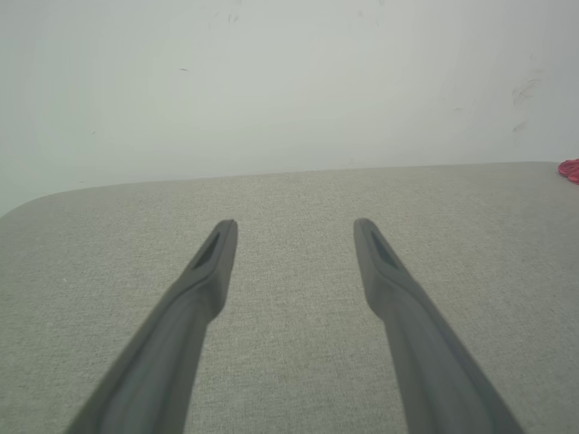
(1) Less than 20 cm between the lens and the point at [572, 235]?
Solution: nope
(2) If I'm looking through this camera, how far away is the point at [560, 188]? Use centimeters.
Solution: approx. 44.8 cm
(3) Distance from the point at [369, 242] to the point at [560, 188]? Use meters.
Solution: approx. 0.554 m
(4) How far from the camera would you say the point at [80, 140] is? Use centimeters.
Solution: approx. 63.5 cm
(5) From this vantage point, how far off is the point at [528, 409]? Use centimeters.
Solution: approx. 19.4 cm
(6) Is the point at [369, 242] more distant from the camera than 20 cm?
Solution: nope
